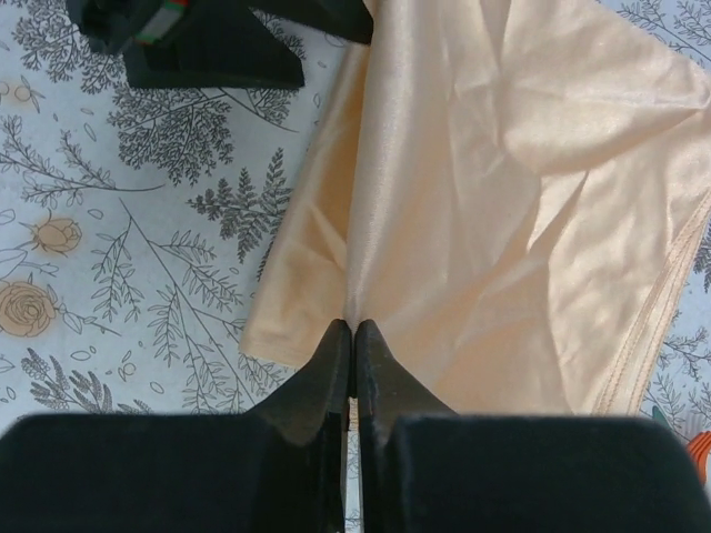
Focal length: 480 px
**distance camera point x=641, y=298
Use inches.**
11.1in

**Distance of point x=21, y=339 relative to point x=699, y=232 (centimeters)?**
38.1cm

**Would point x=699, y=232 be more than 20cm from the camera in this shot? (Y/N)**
Y

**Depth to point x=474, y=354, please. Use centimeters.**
26.3cm

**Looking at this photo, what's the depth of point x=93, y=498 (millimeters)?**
30mm

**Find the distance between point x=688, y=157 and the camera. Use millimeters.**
283mm

